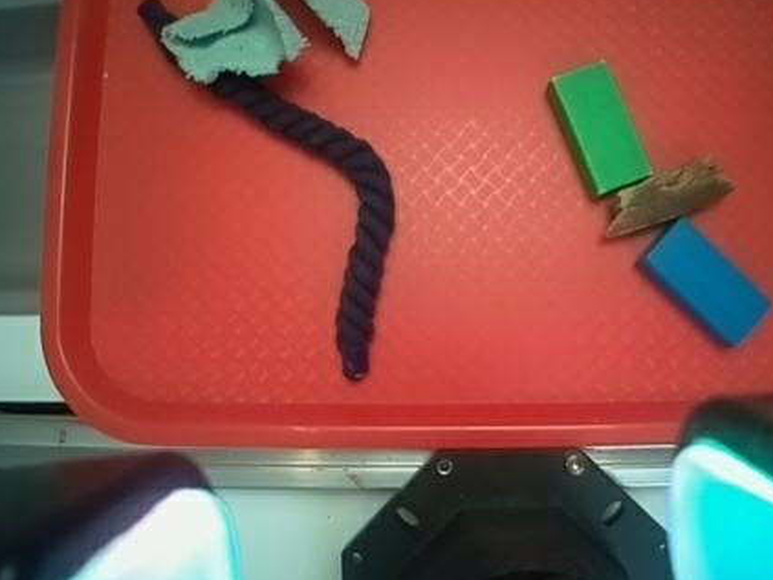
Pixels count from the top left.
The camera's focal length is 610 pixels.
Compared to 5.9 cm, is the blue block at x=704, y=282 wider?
No.

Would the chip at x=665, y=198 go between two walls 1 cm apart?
No.

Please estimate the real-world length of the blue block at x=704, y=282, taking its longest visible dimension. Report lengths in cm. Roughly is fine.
About 6 cm, I think.

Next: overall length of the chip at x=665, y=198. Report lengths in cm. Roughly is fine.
It comes to about 6 cm.

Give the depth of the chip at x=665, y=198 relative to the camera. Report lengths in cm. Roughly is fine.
28 cm from the camera.

